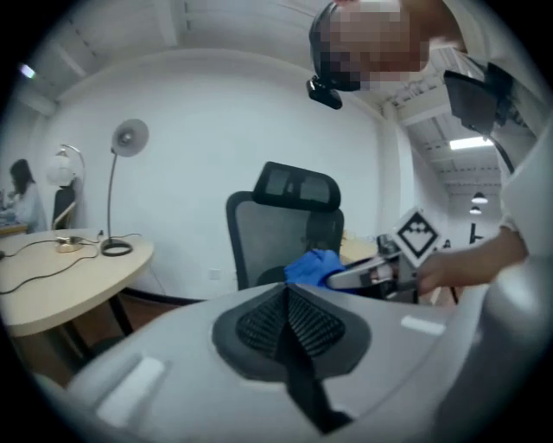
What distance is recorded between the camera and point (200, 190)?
0.860 m

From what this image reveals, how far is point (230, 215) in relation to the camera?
1.376ft

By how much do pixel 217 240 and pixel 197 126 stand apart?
0.909 m

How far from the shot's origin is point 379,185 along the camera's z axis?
1.355 meters

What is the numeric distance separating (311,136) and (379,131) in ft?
4.071

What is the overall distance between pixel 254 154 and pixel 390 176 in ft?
5.533

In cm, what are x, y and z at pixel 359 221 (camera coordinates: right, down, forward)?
(88.7, 1.3, 128.6)

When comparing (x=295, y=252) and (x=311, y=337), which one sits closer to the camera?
(x=311, y=337)

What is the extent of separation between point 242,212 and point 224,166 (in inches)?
25.65

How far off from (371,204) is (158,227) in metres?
2.083

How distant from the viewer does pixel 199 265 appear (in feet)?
2.987

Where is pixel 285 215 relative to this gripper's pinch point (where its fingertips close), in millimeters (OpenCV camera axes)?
(21, -68, 358)

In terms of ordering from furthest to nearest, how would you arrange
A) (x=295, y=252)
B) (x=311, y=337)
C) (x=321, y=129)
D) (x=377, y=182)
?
(x=377, y=182)
(x=321, y=129)
(x=295, y=252)
(x=311, y=337)

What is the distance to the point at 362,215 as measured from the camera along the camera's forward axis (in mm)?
1296

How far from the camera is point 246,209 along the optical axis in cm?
43.0

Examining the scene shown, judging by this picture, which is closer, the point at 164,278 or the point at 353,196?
the point at 164,278

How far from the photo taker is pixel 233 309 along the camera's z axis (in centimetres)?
6.7

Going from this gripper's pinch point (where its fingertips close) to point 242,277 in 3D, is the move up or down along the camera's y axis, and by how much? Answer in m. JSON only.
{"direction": "down", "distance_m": 0.147}

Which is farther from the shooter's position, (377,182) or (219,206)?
(377,182)

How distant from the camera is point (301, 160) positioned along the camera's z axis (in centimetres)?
104.8

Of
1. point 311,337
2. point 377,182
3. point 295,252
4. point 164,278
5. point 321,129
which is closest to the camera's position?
point 311,337

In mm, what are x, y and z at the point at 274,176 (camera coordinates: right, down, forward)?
(-11, -152, 446)

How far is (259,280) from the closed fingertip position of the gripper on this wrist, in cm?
37.5

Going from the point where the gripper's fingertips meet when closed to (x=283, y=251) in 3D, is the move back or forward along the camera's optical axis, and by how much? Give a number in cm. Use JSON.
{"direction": "forward", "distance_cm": 35.9}

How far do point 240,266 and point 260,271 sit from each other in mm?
73

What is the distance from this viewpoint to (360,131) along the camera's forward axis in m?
1.224

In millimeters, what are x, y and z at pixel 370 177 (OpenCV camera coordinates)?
(1082, -492, 1299)
